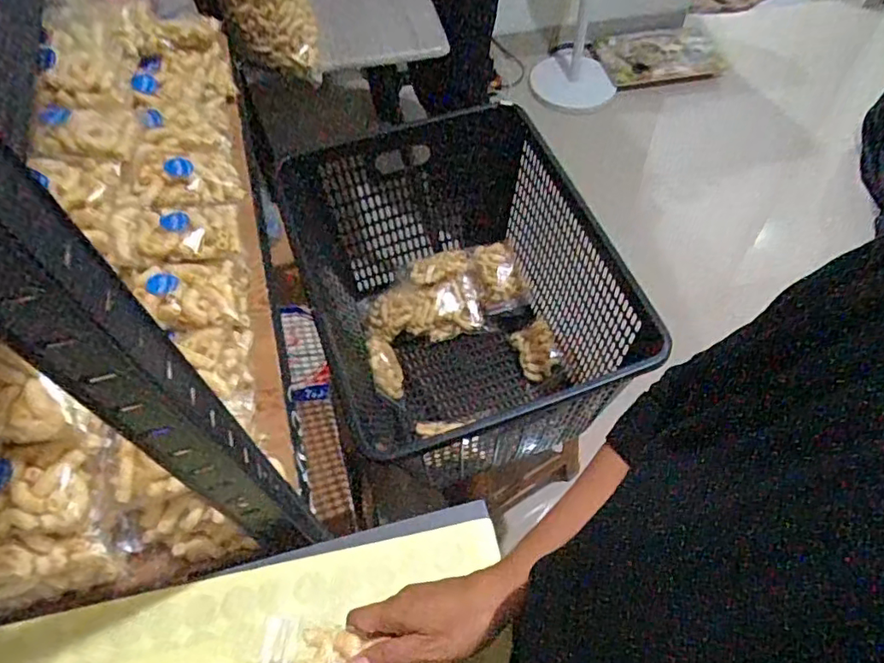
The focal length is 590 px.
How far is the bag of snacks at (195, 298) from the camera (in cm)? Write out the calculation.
Edges: (128, 286), (248, 282)
Actual span ≈ 12.5 cm
Span in the image = √((248 - 128)² + (286 - 282)²) = 120 px
Depth = focal length × actual span / span in the image = 590 × 12.5 / 120 = 61.5 cm
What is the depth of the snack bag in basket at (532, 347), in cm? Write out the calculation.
Edges: (526, 325), (549, 378)
Actual span ≈ 10.5 cm
Span in the image = √((549 - 526)² + (378 - 325)²) = 58 px
Depth = focal length × actual span / span in the image = 590 × 10.5 / 58 = 106.8 cm
